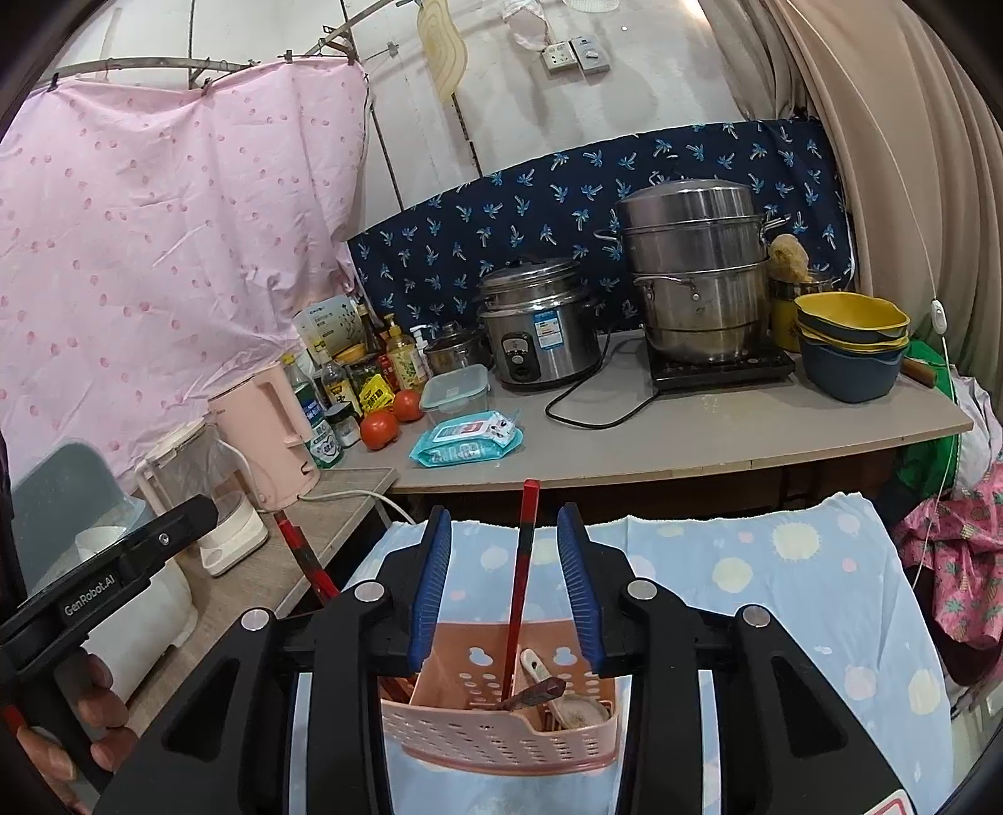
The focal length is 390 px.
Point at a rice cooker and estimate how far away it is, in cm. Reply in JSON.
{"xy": [538, 312], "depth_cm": 75.0}
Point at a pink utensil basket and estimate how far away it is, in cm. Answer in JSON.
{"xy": [447, 725], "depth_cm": 17.4}
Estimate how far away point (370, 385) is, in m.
0.958
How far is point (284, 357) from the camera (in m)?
0.899
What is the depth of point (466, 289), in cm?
108.8
